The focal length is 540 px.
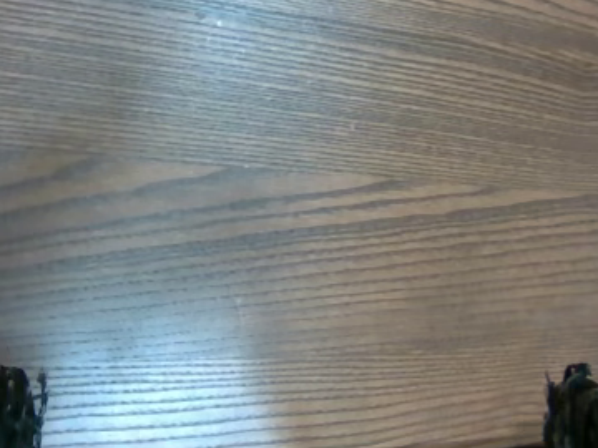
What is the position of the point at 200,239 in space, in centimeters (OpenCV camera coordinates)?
(-5.8, 0.9, 31.9)

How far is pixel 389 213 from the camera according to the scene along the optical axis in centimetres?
34.9

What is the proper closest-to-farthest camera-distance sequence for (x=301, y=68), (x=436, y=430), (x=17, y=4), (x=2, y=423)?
(x=2, y=423) < (x=17, y=4) < (x=301, y=68) < (x=436, y=430)

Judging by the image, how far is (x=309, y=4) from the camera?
303 mm

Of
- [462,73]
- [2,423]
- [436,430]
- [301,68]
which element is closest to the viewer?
[2,423]

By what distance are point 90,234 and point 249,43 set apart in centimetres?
13.9

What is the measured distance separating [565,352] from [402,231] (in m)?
0.181

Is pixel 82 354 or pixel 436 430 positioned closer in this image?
pixel 82 354

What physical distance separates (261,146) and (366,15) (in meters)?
0.099

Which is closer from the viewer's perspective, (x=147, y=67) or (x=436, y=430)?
(x=147, y=67)

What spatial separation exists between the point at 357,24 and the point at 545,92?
0.467 ft

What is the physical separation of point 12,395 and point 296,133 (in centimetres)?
24.8

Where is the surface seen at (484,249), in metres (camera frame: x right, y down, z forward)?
(0.129, 0.018, 0.376)

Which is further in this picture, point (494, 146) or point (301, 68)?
point (494, 146)

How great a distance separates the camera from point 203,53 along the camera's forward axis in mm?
294

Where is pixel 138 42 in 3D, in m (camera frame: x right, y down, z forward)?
(-0.085, -0.097, 0.283)

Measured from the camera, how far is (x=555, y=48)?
0.353m

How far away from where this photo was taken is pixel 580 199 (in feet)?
1.275

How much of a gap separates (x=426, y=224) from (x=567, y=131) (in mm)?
122

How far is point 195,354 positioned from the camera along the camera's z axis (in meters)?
0.335

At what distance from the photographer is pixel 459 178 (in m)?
0.357

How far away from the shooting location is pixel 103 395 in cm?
32.5

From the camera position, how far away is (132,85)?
28.8cm
